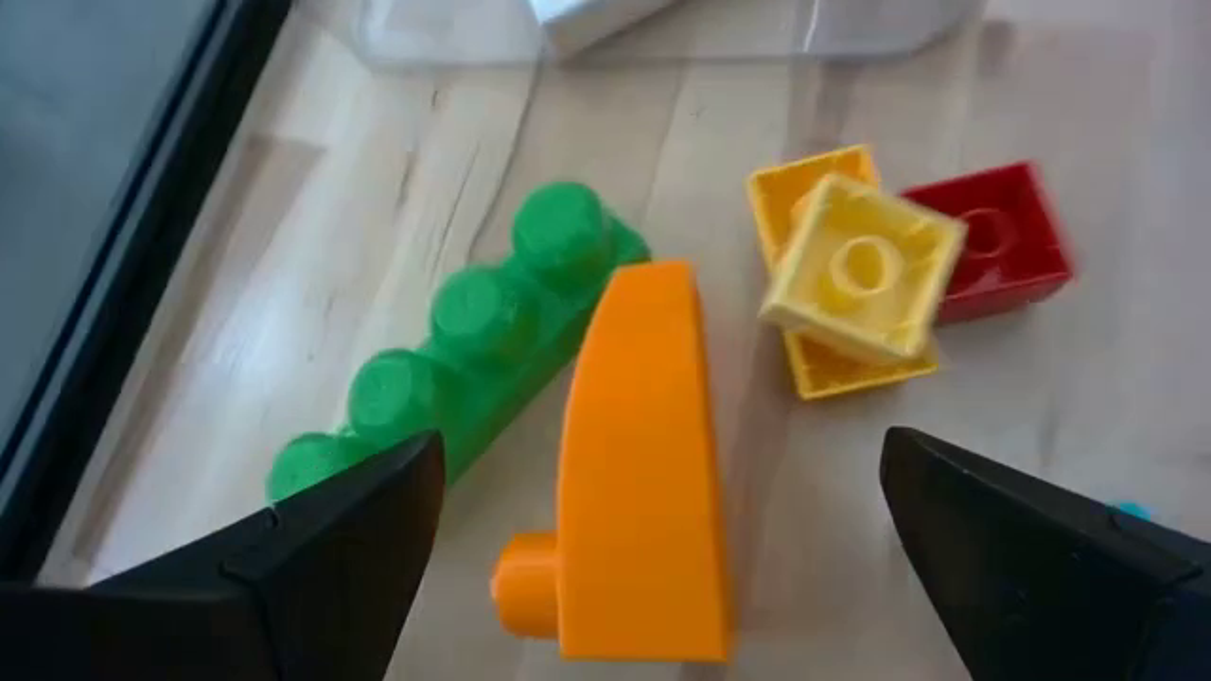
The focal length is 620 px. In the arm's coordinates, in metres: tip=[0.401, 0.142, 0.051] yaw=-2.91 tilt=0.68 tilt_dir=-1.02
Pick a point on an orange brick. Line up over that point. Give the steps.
Orange brick: pixel (644, 481)
Where the gripper would land: (691, 469)
Gap right in the image ≈ -0.011 m
Gap up in the image ≈ -0.003 m
Image right, in the arm's axes = (cos(yaw), sin(yaw)) = (cos(-2.91), sin(-2.91)) = (-0.973, -0.230)
Image up, in the arm's axes = (-sin(yaw), cos(yaw)) = (0.230, -0.973)
Move = gap right × image right + gap up × image up = -0.011 × (-0.973, -0.230) + (-0.003) × (0.230, -0.973) = (0.010, 0.005) m
Target = tip + move = (0.401, 0.142) + (0.010, 0.005) = (0.411, 0.147) m
Length of the move = √(0.010² + 0.005²) = 0.011 m
Lined up already (within 0.02 m)? 0.011 < 0.02, so yes
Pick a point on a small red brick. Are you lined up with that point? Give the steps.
Small red brick: pixel (994, 239)
Where the gripper would land: (691, 469)
Gap right in the image ≈ 0.074 m
Gap up in the image ≈ 0.054 m
Image right, in the arm's axes = (cos(yaw), sin(yaw)) = (cos(-2.91), sin(-2.91)) = (-0.973, -0.230)
Image up, in the arm's axes = (-sin(yaw), cos(yaw)) = (0.230, -0.973)
Move = gap right × image right + gap up × image up = 0.074 × (-0.973, -0.230) + 0.054 × (0.230, -0.973) = (-0.060, -0.070) m
Target = tip + move = (0.401, 0.142) + (-0.060, -0.070) = (0.341, 0.072) m
Length of the move = √((-0.060)² + (-0.070)²) = 0.092 m
Lined up (within 0.02 m)? 0.092 ≥ 0.02, so no
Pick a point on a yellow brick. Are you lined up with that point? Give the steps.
Yellow brick: pixel (861, 265)
Where the gripper would land: (691, 469)
Gap right in the image ≈ 0.041 m
Gap up in the image ≈ 0.042 m
Image right, in the arm's axes = (cos(yaw), sin(yaw)) = (cos(-2.91), sin(-2.91)) = (-0.973, -0.230)
Image up, in the arm's axes = (-sin(yaw), cos(yaw)) = (0.230, -0.973)
Move = gap right × image right + gap up × image up = 0.041 × (-0.973, -0.230) + 0.042 × (0.230, -0.973) = (-0.030, -0.050) m
Target = tip + move = (0.401, 0.142) + (-0.030, -0.050) = (0.371, 0.092) m
Length of the move = √((-0.030)² + (-0.050)²) = 0.058 m
Lined up (within 0.02 m)? 0.058 ≥ 0.02, so no
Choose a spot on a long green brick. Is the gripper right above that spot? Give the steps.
Long green brick: pixel (455, 341)
Where the gripper would land: (691, 469)
Gap right in the image ≈ -0.059 m
Gap up in the image ≈ 0.033 m
Image right, in the arm's axes = (cos(yaw), sin(yaw)) = (cos(-2.91), sin(-2.91)) = (-0.973, -0.230)
Image up, in the arm's axes = (-sin(yaw), cos(yaw)) = (0.230, -0.973)
Move = gap right × image right + gap up × image up = -0.059 × (-0.973, -0.230) + 0.033 × (0.230, -0.973) = (0.065, -0.019) m
Target = tip + move = (0.401, 0.142) + (0.065, -0.019) = (0.466, 0.123) m
Length of the move = √(0.065² + (-0.019)²) = 0.068 m
Lined up (within 0.02 m)? 0.068 ≥ 0.02, so no
